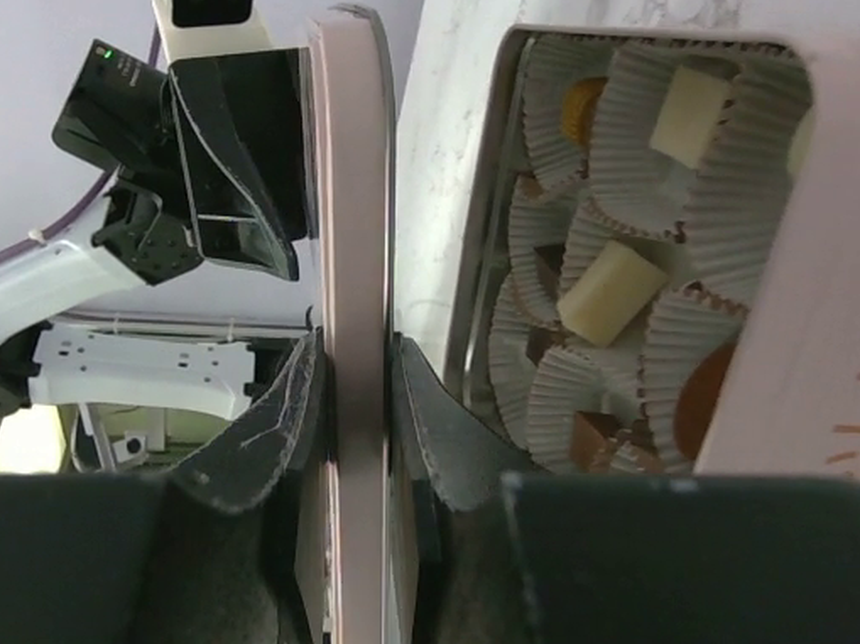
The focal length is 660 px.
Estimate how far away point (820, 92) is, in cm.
11.3
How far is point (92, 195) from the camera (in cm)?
48.2
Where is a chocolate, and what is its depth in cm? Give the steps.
Position in the image: (698, 399)
Opposite edges: (680, 452), (715, 350)
Span in pixels = √((715 - 680)² + (452 - 350)²) = 108 px
Real span ≈ 3.1 cm
Distance from the camera = focal length · real span / span in pixels = 660 · 3.1 / 108 = 18.9 cm
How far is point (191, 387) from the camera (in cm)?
61.0
